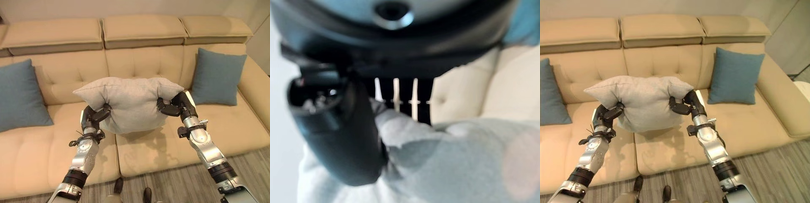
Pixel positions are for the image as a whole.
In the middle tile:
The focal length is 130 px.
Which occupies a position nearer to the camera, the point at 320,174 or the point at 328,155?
the point at 328,155

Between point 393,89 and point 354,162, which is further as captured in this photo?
point 393,89

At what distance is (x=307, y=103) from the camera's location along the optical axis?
60 millimetres

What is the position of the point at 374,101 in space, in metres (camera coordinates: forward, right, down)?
(0.111, -0.026, -0.004)

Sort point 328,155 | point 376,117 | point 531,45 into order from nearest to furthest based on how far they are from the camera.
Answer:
point 328,155, point 376,117, point 531,45

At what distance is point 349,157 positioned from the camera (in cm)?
6.9

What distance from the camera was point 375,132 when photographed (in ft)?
0.253

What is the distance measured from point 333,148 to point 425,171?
0.210 feet

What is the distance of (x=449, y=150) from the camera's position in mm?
96

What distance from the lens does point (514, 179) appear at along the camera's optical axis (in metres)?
0.109

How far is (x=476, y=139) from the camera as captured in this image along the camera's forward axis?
0.101 m

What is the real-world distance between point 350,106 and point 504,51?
0.740 metres

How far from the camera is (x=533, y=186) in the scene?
4.47 inches

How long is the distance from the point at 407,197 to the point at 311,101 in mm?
92

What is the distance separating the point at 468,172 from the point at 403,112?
70mm

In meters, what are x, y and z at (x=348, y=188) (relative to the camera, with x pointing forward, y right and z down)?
(0.101, -0.044, 0.065)

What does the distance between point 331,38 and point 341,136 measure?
0.042 m

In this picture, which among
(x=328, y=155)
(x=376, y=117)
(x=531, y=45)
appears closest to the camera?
(x=328, y=155)

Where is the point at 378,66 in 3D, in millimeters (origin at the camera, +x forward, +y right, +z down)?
(64, -13, -19)

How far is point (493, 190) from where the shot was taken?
0.330 feet

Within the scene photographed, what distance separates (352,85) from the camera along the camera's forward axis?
60 millimetres

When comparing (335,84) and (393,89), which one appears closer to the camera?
(335,84)

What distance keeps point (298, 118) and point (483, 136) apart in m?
0.121
